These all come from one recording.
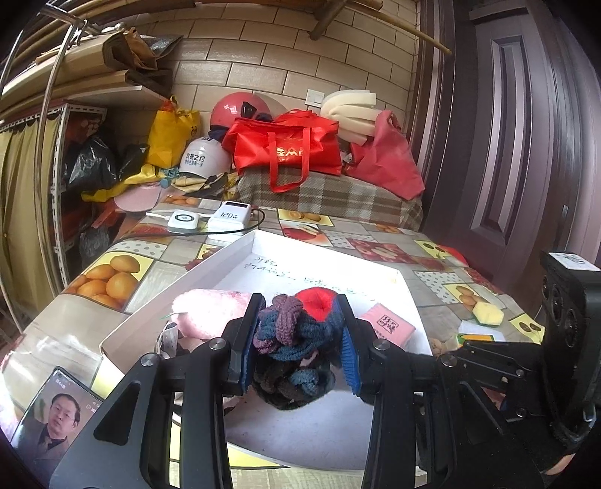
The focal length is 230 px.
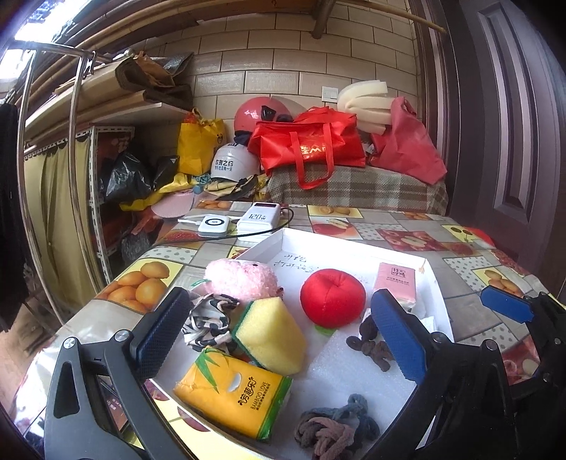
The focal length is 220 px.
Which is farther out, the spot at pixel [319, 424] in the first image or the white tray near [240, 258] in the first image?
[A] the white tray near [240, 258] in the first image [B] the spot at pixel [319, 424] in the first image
[A]
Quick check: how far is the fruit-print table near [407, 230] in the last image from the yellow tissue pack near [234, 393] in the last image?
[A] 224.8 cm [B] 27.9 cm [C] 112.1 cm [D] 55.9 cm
[D]
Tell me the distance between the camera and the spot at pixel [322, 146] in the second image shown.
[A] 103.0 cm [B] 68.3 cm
[B]
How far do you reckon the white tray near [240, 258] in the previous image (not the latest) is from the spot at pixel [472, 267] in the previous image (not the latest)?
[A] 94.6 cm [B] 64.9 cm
[A]
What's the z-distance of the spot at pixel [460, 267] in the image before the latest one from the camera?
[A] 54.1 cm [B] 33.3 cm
[A]
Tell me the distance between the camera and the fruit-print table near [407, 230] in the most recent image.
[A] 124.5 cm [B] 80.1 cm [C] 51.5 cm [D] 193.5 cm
[C]
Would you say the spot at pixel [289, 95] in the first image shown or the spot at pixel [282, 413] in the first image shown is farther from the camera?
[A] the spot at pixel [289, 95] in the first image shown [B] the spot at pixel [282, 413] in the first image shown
[A]
